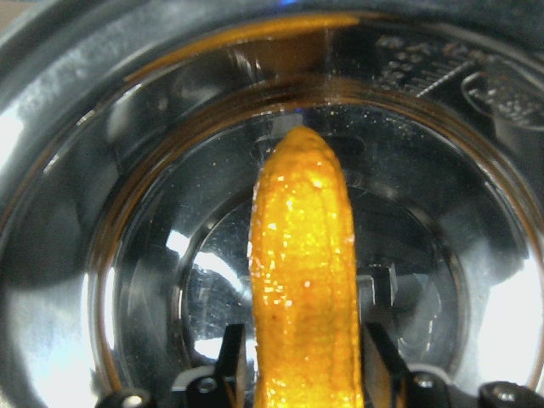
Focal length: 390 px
Q: fingertip offset to the corn in gripper frame? I need it in centimeters. No need to be exact. It's 0 cm to the left, 5 cm up and 3 cm back.
